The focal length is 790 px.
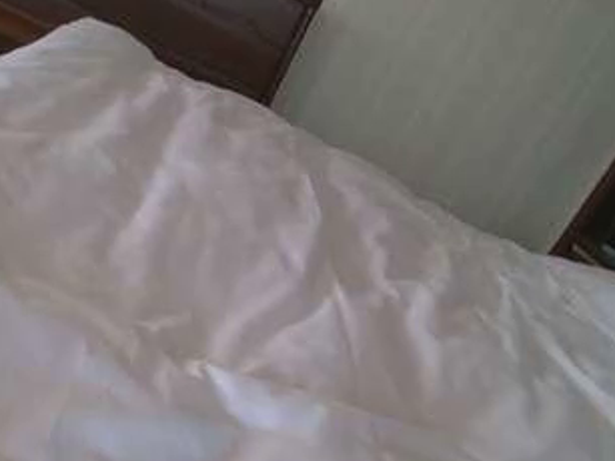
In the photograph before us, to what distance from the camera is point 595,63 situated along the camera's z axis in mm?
3720

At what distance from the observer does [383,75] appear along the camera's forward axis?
366.3 centimetres

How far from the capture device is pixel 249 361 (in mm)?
589

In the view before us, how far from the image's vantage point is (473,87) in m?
3.711

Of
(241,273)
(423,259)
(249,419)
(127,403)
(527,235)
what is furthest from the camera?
(527,235)

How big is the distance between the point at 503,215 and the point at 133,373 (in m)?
3.581

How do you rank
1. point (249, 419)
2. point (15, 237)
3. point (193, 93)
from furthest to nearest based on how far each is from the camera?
point (193, 93) → point (15, 237) → point (249, 419)

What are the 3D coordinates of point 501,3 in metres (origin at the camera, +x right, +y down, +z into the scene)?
(0.798, -0.947, 3.613)

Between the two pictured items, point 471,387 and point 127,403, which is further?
point 471,387

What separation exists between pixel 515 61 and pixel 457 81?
0.253 metres

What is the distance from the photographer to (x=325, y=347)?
2.174 ft

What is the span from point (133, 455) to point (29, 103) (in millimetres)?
569

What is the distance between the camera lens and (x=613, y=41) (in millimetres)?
3700

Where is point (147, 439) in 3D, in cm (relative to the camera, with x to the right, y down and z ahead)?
(-8.8, 11.5, 42.0)

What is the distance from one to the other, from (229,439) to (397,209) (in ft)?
3.272

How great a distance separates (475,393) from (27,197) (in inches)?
17.41

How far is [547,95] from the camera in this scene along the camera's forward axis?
374.5cm

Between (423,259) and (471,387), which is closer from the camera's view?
(471,387)

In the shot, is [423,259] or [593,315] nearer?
[423,259]

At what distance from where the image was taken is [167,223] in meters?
0.746

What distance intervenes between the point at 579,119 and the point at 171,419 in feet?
11.886

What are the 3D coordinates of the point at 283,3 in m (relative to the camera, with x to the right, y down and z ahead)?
(-0.101, -0.836, 3.050)

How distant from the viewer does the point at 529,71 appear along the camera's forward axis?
3.710 meters
